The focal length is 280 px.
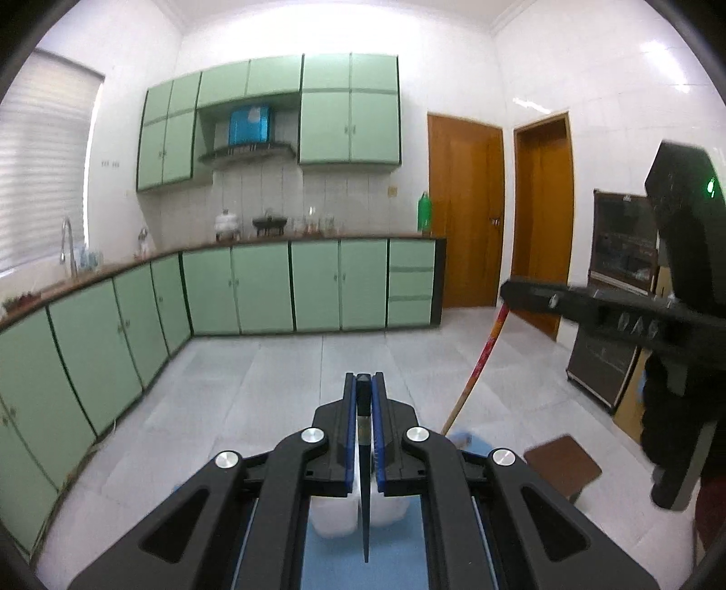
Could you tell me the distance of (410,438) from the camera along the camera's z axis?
2.97 inches

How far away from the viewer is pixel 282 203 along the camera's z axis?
2348 millimetres

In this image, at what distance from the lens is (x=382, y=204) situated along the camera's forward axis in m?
2.456

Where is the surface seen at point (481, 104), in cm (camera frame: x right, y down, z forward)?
(127.5, -218.8, 218.3)

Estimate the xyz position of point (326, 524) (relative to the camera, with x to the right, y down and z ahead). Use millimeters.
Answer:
(-50, 292, 289)

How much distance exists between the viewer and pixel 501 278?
279.4cm

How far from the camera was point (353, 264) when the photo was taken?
81.36 inches

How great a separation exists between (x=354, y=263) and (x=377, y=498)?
6.111 feet

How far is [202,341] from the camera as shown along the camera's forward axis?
206.9cm

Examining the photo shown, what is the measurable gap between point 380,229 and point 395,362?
129.9 cm

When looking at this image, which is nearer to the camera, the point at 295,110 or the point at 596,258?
the point at 596,258

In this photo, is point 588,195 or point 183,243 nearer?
point 588,195

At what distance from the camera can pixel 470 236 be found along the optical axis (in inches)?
104.10

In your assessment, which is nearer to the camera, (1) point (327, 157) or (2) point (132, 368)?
(2) point (132, 368)

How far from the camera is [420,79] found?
205.8 cm

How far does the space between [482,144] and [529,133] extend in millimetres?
553

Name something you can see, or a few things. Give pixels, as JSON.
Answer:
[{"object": "dark chopstick", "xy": [364, 490]}]

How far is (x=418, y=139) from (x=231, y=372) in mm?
2556
